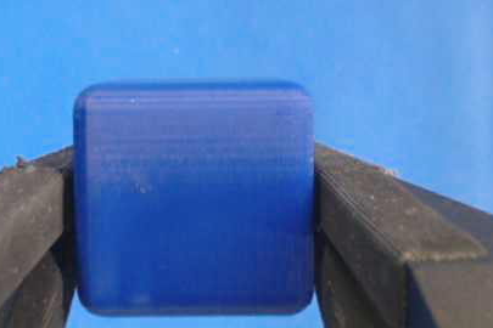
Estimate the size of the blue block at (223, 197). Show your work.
True span ≈ 4.1 cm
Opposite edges: (74, 199), (314, 197)
Apparent span = √((314 − 74)² + (199 − 197)²) = 240 px
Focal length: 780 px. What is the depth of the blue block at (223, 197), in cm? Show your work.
Depth = focal length × true span / apparent span = 780 × 4.1 / 240 = 13.3 cm
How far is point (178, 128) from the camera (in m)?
0.131
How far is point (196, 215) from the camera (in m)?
0.132
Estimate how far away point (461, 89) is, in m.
0.297
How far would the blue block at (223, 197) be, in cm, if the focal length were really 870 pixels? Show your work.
Depth = focal length × true span / apparent span = 870 × 4.1 / 240 = 14.9 cm
